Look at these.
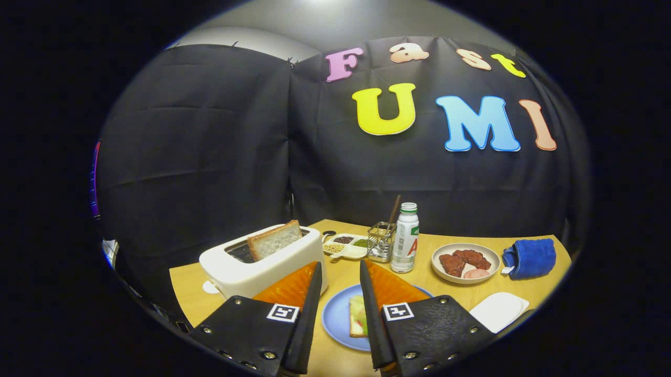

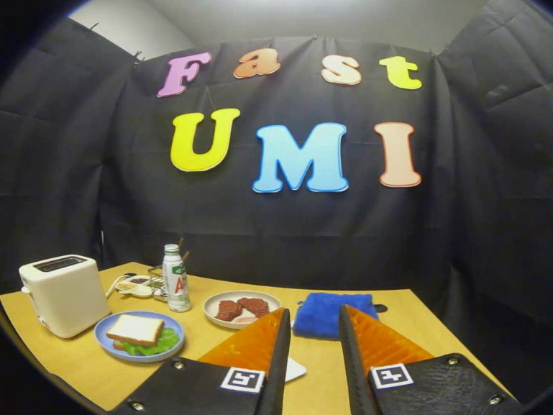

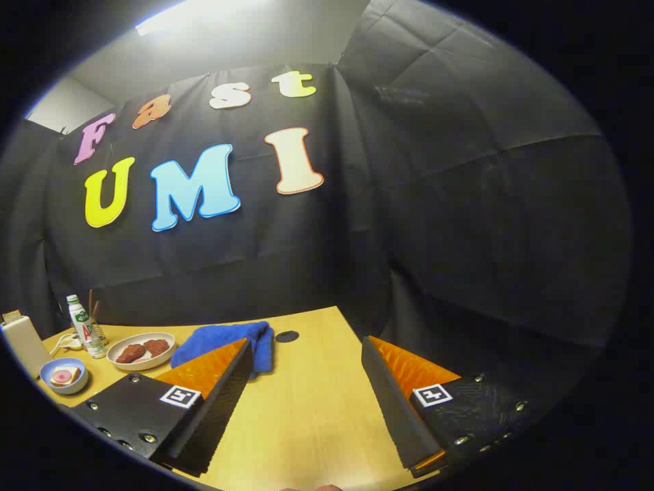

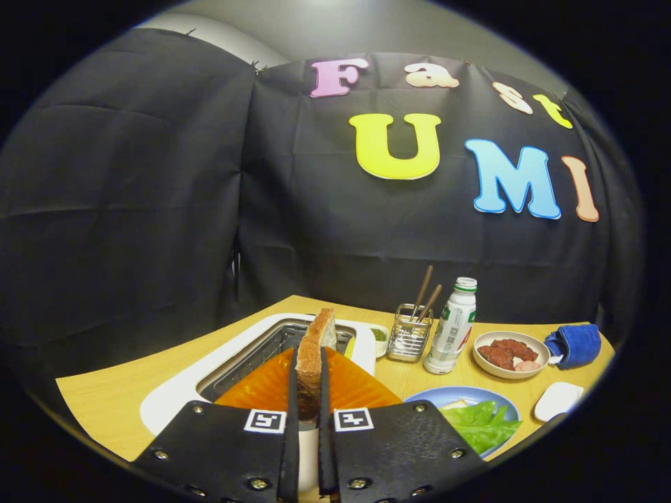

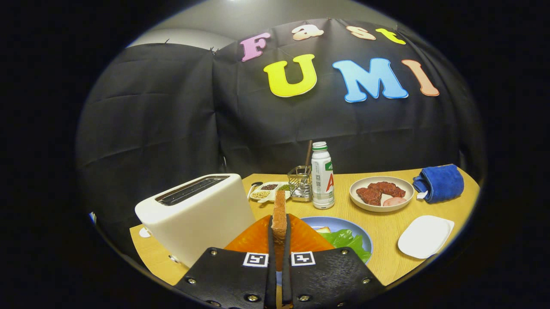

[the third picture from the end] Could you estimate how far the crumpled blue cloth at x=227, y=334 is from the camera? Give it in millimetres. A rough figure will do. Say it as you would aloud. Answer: three hundred thirty-seven millimetres
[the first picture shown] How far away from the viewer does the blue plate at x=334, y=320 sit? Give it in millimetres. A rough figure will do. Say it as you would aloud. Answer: two hundred fourteen millimetres
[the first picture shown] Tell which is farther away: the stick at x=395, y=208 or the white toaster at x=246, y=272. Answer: the stick
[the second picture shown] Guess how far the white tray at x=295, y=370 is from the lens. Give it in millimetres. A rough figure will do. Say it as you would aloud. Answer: three hundred seven millimetres
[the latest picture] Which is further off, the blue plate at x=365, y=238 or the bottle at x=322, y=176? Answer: the bottle
